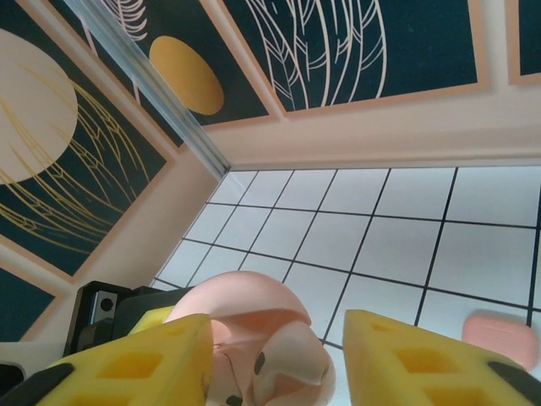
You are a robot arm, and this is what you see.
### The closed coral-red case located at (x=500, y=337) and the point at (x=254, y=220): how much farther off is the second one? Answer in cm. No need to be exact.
33 centimetres

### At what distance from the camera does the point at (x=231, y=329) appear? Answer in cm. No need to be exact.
9 centimetres

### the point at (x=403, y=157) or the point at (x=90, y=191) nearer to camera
the point at (x=403, y=157)

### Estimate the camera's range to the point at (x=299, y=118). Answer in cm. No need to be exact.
62 centimetres

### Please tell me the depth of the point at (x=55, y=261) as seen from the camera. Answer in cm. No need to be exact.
61 centimetres

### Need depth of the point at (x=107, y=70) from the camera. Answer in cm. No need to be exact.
66 centimetres

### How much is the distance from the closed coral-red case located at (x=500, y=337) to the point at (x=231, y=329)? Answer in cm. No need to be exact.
33 centimetres

